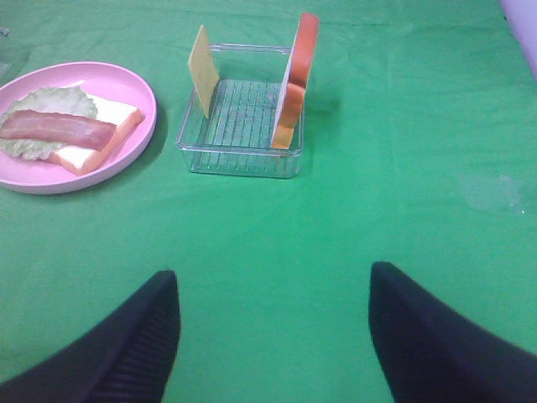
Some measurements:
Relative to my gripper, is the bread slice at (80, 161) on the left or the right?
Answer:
left
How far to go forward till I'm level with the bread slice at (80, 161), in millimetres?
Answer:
329 mm
